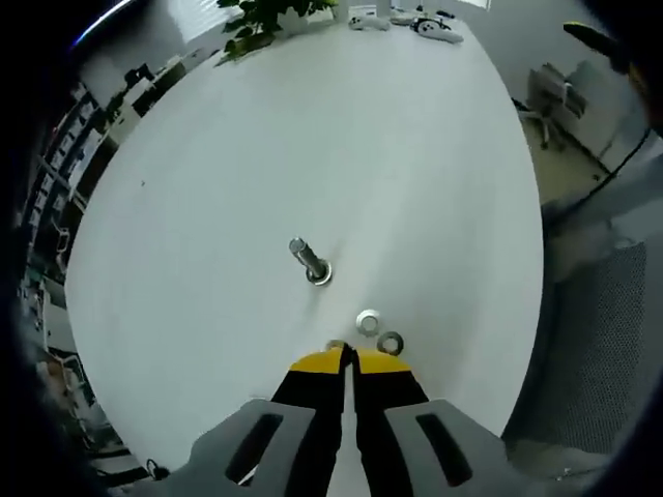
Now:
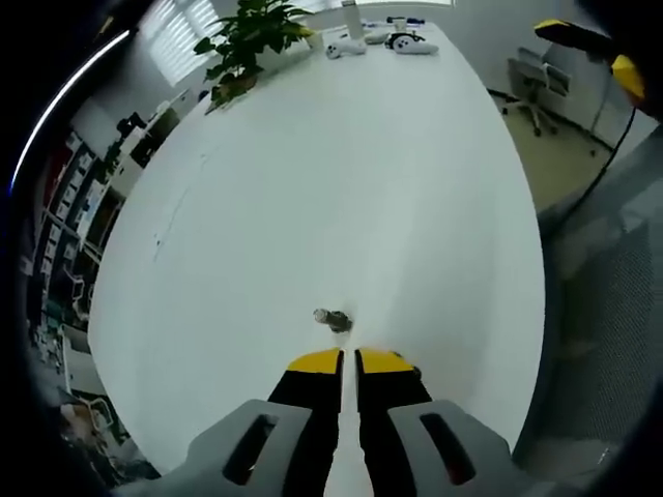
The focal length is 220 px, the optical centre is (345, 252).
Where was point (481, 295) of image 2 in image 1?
[477, 269]
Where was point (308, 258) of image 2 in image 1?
[294, 201]
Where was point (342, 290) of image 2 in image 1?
[326, 238]
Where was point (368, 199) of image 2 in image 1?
[368, 153]
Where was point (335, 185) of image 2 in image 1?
[335, 136]
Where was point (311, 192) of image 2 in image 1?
[309, 139]
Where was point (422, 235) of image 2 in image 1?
[420, 196]
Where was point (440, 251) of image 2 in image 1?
[438, 215]
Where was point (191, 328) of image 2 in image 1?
[158, 269]
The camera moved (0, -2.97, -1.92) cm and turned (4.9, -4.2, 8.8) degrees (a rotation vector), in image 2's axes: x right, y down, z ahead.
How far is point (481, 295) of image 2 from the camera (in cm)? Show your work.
Match in image 1: (477, 269)
Lens distortion: too large to triangulate
Depth ≈ 17.0 cm
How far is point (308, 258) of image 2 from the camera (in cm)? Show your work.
Match in image 1: (294, 201)
Lens distortion: small
Without the rotation = (294, 201) rotated by (-4.9, 4.2, -8.8) degrees = (306, 228)
Parallax in y = 228 − 258 = -30 px
Pixels from centre = 228 − 252 = -24 px
Depth = (focal length × move down − pixels from centre × move ahead) ÷ parallax = (220 × (-2.97) − (-24) × (-1.92)) ÷ (-30) = (-653.4 − 46.08) ÷ (-30) = -699.48 ÷ (-30) = 23.3 cm
